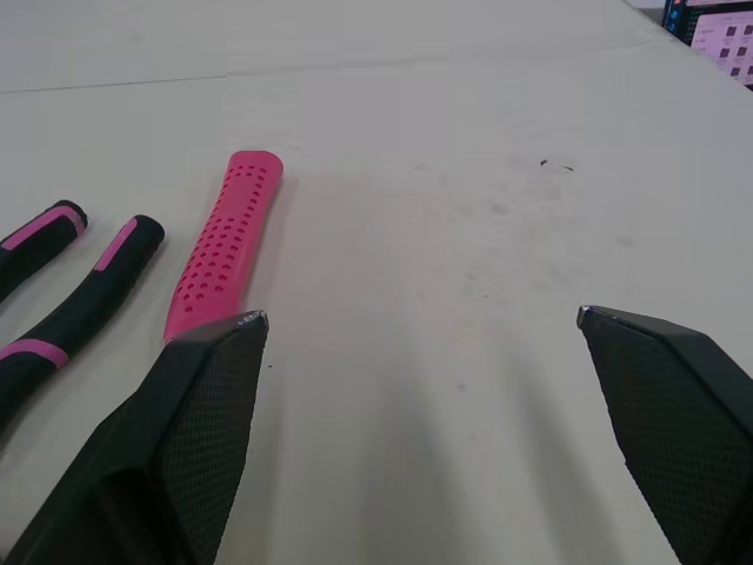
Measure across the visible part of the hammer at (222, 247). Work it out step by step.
True span ≈ 2.1 cm
Edges: (198, 240), (254, 258)
Span in pixels = √((254 − 198)² + (258 − 240)²) = 59 px
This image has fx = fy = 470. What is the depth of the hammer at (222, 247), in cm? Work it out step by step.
Distance = focal length × true span / span in pixels = 470 × 2.1 / 59 = 16.7 cm
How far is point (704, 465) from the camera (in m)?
0.064
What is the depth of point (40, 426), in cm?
13.6
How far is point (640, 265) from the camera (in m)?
0.171
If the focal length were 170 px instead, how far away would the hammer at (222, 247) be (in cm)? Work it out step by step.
Distance = focal length × true span / span in pixels = 170 × 2.1 / 59 = 6.1 cm
